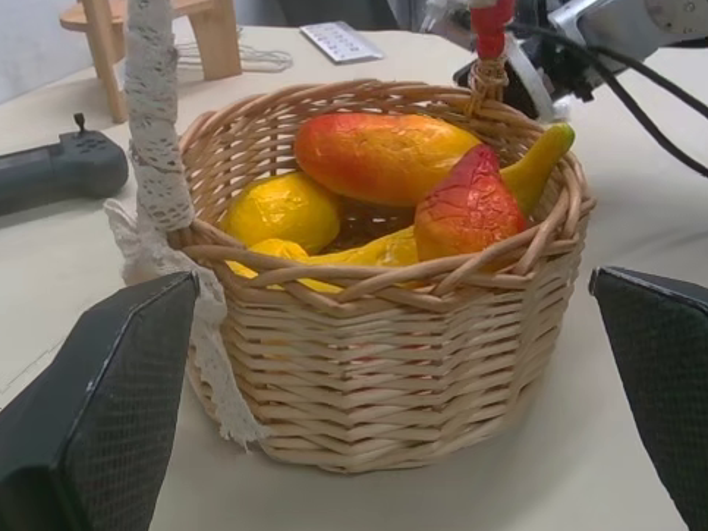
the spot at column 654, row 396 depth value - 0.087 m.
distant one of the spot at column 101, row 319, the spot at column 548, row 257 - The spot at column 548, row 257.
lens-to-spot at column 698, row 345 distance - 0.075 m.
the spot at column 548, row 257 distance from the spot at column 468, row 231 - 0.033 m.
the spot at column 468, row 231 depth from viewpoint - 0.229 m.
